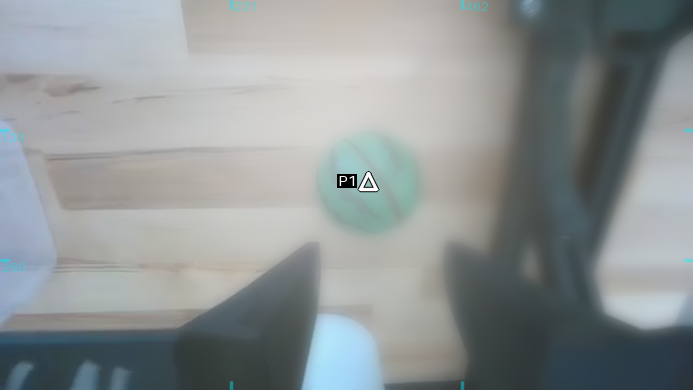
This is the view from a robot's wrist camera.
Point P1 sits 7.5 cm from the gripper's fingertips.
